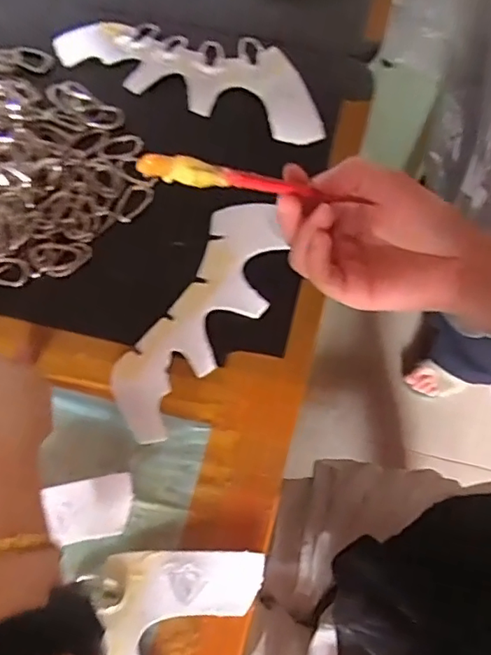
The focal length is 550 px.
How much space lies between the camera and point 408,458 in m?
1.087

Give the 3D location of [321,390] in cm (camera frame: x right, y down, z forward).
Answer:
(15.5, 13.4, 110.7)

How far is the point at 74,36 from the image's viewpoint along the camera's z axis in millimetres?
494

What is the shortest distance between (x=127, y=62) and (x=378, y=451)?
0.848m

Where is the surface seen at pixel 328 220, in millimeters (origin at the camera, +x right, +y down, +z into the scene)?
(46, -57, 315)

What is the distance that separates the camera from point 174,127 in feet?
1.589

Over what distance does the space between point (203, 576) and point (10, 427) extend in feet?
0.470

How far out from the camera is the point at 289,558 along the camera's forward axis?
0.482 metres

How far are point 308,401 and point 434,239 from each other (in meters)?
0.794

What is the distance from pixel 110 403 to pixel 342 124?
303 mm

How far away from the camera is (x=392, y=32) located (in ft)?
1.989

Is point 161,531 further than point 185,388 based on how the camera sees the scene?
No

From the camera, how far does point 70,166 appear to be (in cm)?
44.9

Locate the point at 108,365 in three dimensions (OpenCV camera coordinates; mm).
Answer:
(-95, 29, 384)

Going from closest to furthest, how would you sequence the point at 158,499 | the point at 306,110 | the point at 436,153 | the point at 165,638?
the point at 165,638 → the point at 158,499 → the point at 306,110 → the point at 436,153

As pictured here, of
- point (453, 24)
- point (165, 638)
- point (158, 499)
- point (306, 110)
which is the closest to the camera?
point (165, 638)

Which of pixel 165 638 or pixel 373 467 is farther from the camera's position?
pixel 373 467

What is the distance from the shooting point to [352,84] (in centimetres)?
48.7

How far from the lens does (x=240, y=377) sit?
379 mm

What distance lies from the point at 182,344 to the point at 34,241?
13.5 centimetres

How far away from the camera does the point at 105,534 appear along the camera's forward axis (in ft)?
1.096

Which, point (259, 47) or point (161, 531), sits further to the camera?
point (259, 47)

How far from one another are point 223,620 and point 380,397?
854mm
